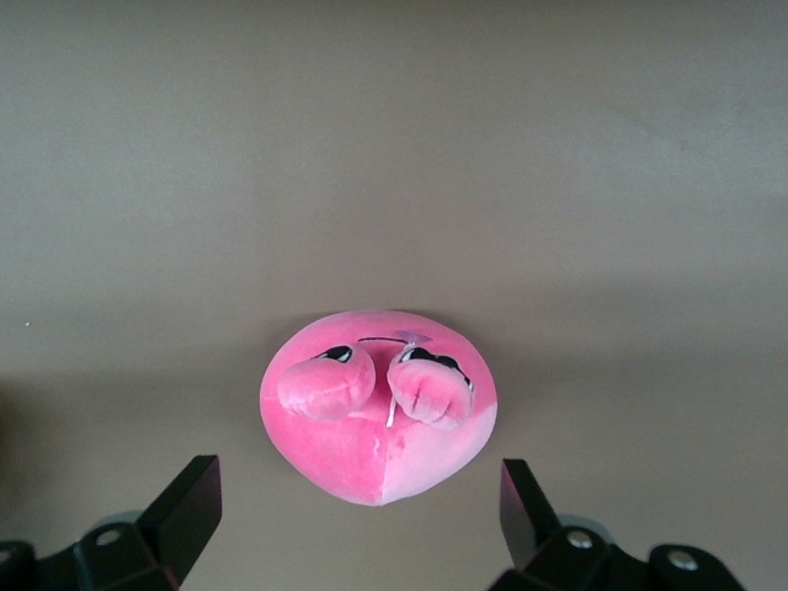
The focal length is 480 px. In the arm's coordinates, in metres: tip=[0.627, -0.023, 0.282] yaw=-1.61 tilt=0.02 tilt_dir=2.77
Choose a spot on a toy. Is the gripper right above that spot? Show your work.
Toy: pixel (378, 403)
Where the gripper would land: (379, 361)
Gap right in the image ~ -0.001 m
Gap up in the image ~ -0.024 m
Image right, in the arm's axes = (cos(yaw), sin(yaw)) = (cos(-1.61), sin(-1.61)) = (-0.039, -0.999)
Image up, in the arm's axes = (-sin(yaw), cos(yaw)) = (0.999, -0.039)
Move = gap right * image right + gap up * image up = -0.001 * (-0.039, -0.999) + (-0.024) * (0.999, -0.039) = (-0.024, 0.002) m
New position = tip + move = (0.627, -0.023) + (-0.024, 0.002) = (0.603, -0.021) m
Distance to move = sqrt((-0.024)**2 + 0.002**2) = 0.024 m
Lined up (within 0.02 m)? 0.024 >= 0.02, so no
